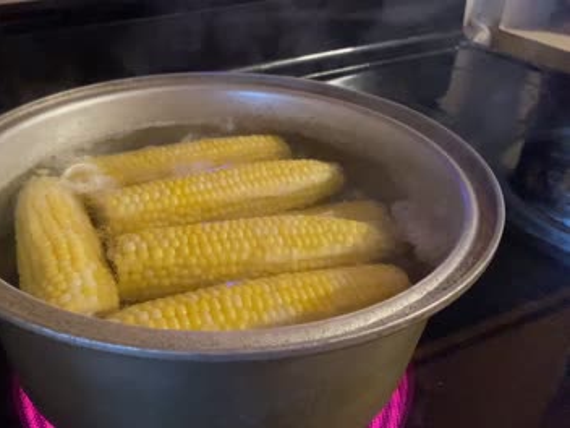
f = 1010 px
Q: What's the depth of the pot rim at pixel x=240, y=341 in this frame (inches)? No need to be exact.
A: about 20 inches
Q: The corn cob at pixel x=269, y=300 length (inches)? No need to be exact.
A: about 7 inches
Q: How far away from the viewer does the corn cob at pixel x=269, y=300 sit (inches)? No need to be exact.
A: about 24 inches
